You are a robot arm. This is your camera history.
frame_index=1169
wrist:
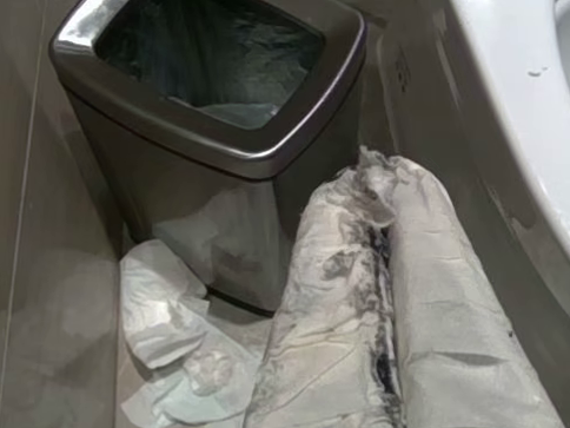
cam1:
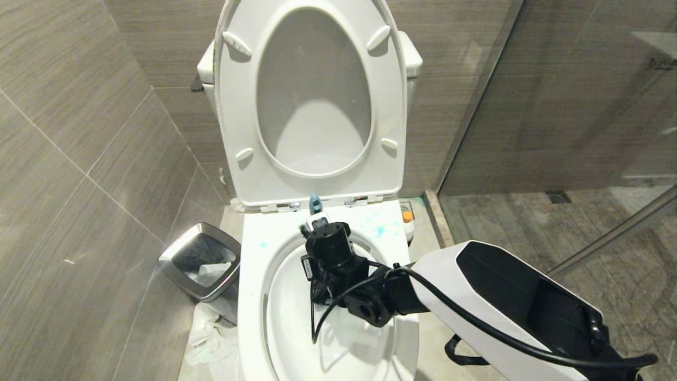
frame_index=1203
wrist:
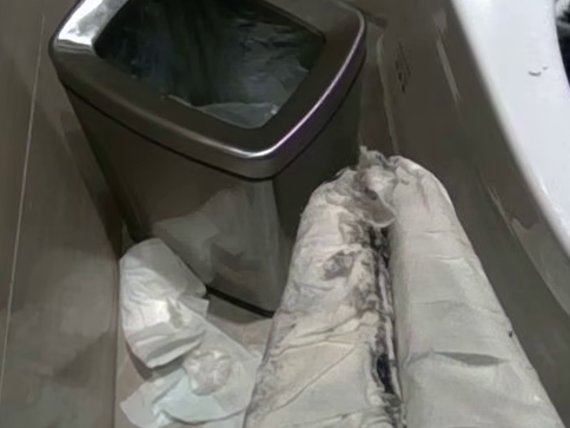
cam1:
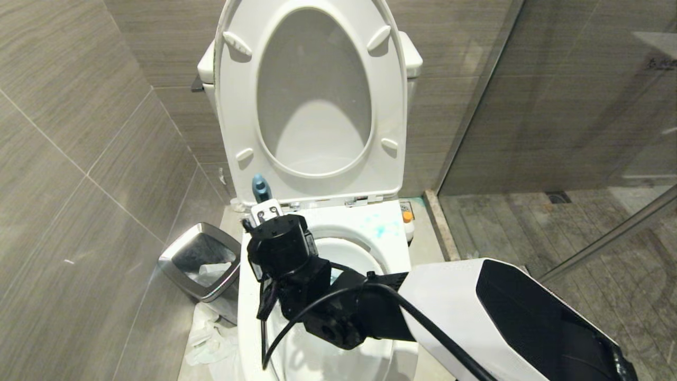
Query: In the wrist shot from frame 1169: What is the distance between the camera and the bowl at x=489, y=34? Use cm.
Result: approx. 45.7 cm
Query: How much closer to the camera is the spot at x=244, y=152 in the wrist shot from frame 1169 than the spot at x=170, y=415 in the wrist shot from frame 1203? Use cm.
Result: 21.3 cm
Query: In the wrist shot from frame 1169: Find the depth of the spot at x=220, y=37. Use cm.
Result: approx. 72.3 cm
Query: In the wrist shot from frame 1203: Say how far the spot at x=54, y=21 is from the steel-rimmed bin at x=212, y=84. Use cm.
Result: approx. 16.2 cm
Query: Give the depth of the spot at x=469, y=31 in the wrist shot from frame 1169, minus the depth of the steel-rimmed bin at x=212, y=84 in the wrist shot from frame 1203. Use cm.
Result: -32.8 cm
